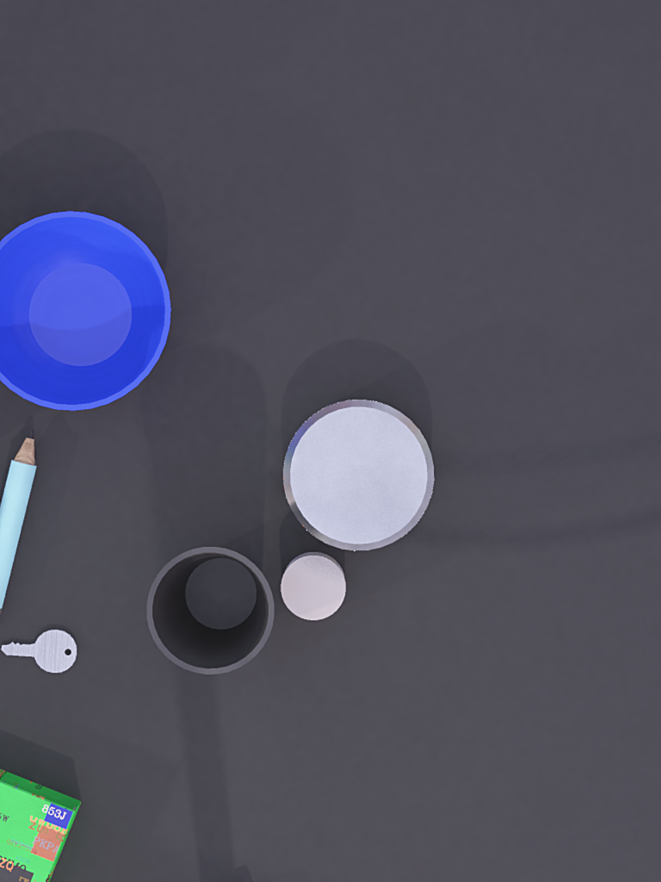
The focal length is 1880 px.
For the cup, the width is 67 mm.
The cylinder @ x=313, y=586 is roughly 36 mm across.
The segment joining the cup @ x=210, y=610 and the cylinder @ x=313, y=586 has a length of 66 mm.
